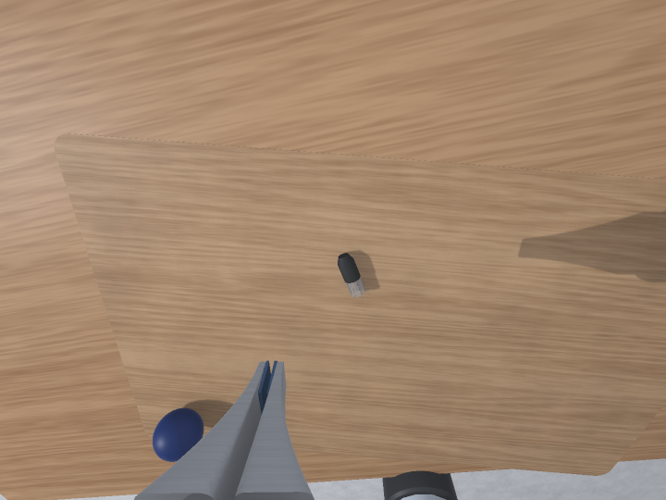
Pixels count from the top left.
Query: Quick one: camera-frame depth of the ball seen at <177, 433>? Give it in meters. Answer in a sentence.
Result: Judging by eye, the ball seen at <177, 433> is 0.298 metres from the camera.
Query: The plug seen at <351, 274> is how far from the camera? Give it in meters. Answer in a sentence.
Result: The camera is separated from the plug seen at <351, 274> by 0.238 metres.
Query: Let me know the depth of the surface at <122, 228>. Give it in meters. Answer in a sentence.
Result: The surface at <122, 228> sits 0.242 metres from the camera.
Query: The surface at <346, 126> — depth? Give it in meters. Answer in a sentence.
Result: Measured from the camera, the surface at <346, 126> is 0.203 metres away.
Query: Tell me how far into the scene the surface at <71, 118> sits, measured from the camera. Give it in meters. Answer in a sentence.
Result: The scene depth at the surface at <71, 118> is 0.208 metres.
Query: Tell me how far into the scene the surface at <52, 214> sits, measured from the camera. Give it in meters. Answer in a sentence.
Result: The photo places the surface at <52, 214> at a depth of 0.240 metres.
